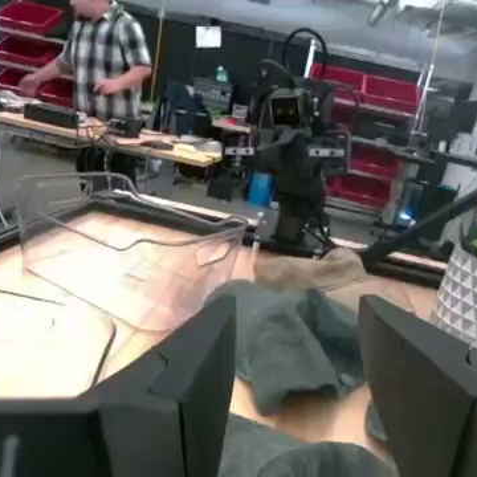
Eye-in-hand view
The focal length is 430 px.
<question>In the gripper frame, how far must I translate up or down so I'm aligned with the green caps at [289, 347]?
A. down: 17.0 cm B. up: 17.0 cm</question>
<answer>A</answer>
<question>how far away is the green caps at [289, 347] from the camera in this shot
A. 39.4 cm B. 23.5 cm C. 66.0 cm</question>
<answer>A</answer>
